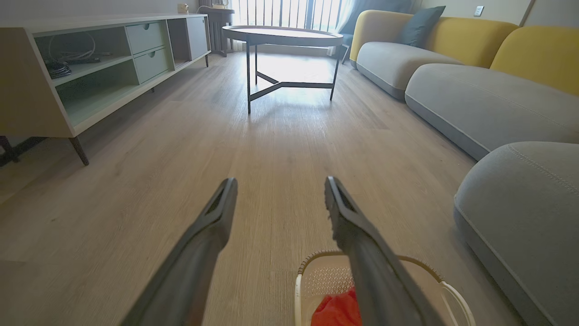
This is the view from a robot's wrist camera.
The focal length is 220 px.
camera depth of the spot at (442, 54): 1.92 meters
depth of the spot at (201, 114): 1.39 meters
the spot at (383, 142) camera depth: 1.20 meters
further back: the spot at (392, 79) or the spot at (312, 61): the spot at (312, 61)
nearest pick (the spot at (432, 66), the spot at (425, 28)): the spot at (432, 66)
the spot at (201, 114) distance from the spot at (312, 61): 2.00 meters
